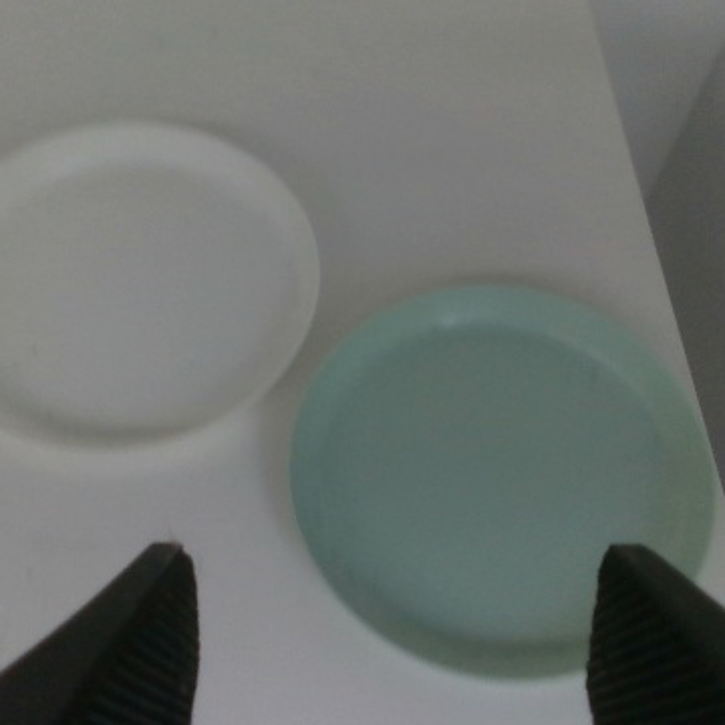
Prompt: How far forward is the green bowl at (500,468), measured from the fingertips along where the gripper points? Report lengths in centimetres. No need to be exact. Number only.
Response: 27

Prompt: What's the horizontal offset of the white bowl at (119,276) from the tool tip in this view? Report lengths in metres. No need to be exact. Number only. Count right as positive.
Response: -0.12

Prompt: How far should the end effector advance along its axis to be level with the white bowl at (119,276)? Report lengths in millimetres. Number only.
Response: 341

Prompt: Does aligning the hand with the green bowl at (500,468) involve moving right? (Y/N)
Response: Y.

